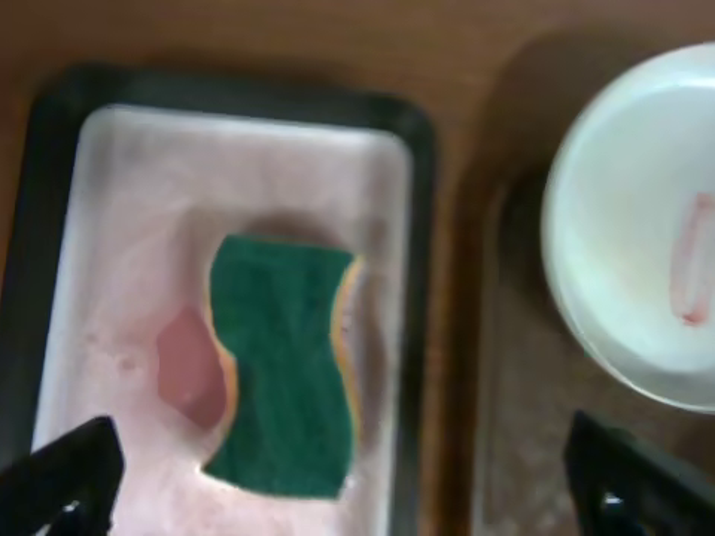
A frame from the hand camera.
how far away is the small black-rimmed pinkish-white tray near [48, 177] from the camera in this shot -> 24.1 centimetres
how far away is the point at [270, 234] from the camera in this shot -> 25.3 centimetres
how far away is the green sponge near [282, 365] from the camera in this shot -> 22.0 centimetres
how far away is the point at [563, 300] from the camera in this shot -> 24.8 centimetres
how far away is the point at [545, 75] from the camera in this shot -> 28.9 centimetres
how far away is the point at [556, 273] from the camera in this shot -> 24.8 centimetres
